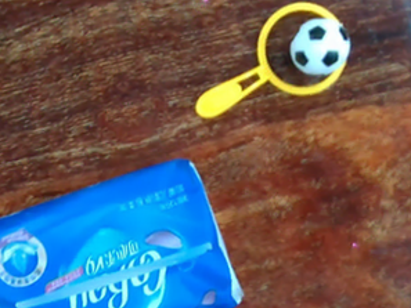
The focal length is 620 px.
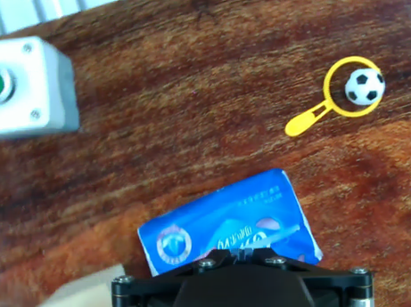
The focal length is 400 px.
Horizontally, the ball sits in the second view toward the right.
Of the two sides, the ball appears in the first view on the right.
